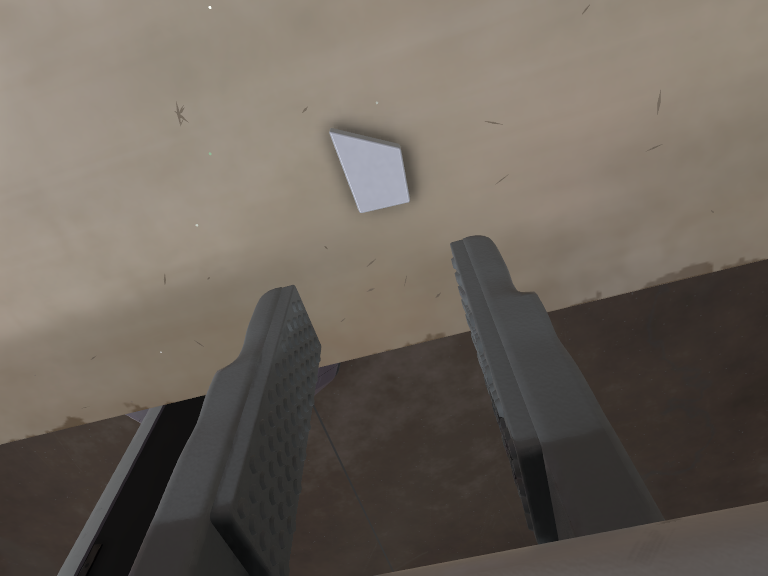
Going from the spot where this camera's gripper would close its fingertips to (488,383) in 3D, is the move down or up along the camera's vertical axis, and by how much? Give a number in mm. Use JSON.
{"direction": "down", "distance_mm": 21}

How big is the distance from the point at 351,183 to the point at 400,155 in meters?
0.024

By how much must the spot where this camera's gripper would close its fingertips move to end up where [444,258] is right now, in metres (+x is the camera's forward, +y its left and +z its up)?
(0.096, -0.030, 0.011)

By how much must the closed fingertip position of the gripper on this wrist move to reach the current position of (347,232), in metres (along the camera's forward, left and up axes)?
(0.089, 0.016, 0.023)

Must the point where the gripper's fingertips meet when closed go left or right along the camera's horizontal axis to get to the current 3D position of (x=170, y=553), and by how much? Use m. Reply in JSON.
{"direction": "left", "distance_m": 0.029}

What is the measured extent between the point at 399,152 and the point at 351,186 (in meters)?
0.025

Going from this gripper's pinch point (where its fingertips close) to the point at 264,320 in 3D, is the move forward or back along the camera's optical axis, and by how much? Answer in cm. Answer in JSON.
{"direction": "back", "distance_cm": 2.7}

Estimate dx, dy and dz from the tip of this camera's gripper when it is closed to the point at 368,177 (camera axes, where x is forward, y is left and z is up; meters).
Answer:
(0.068, 0.006, 0.044)

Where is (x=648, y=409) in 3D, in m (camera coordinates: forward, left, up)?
(1.310, -0.693, -0.318)

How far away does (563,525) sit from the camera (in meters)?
0.065

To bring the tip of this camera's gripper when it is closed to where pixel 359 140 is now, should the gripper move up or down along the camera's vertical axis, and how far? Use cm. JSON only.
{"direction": "up", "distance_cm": 5.8}

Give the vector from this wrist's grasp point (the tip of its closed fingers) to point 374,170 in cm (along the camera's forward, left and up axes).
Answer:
(6.6, 0.3, 4.7)

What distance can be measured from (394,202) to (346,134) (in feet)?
0.116

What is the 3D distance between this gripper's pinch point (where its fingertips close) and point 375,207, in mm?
81

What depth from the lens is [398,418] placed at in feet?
4.304

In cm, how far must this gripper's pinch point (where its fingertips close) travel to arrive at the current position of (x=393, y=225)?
9.1

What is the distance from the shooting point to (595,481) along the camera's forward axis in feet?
0.198

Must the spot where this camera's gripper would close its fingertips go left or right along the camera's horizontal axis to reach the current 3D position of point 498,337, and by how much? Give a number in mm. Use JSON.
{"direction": "right", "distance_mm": 21}

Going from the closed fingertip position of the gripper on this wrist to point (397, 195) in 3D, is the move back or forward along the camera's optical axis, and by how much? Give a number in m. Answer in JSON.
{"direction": "forward", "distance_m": 0.072}

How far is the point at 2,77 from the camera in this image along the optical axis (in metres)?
0.199
